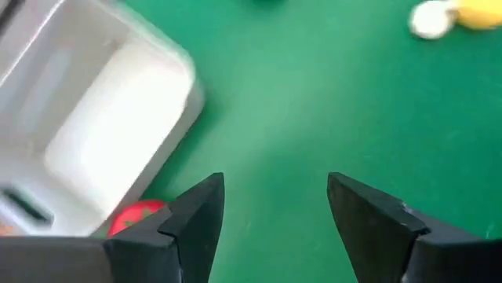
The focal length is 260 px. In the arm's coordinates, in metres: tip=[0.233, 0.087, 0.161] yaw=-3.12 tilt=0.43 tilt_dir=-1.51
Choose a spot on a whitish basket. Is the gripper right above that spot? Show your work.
Whitish basket: pixel (118, 134)
Going straight down, the gripper lands at: (266, 174)
Gap right in the picture ≈ -0.164 m
Gap up in the picture ≈ 0.046 m
Picture right, in the arm's axes = (cos(yaw), sin(yaw)) = (cos(-3.12), sin(-3.12)) = (-1.000, -0.022)
Picture up, in the arm's axes = (-sin(yaw), cos(yaw)) = (0.022, -1.000)
Move = gap right * picture right + gap up * picture up = -0.164 * (-1.000, -0.022) + 0.046 * (0.022, -1.000) = (0.165, -0.042) m
Goal = tip + move = (0.233, 0.087) + (0.165, -0.042) = (0.398, 0.045) m
Length of the move = sqrt(0.165^2 + (-0.042)^2) = 0.170 m
Lined up (within 0.02 m)? 0.170 >= 0.02, so no
